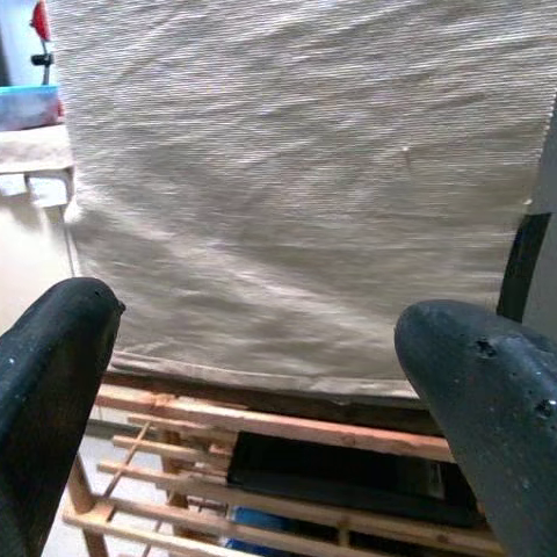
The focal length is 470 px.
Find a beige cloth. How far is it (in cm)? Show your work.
Pixel: (318, 186)
Endpoints: (77, 190), (532, 190)
Apparent size = 532 - 77 = 455 px
Real size ≈ 27.8 cm
Depth = focal length × real size / apparent size = 470 × 27.8 / 455 = 28.7 cm
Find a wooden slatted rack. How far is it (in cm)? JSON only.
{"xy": [272, 424], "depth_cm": 33.9}
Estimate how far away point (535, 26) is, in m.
0.22
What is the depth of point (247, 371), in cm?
33.7
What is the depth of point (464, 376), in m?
0.08
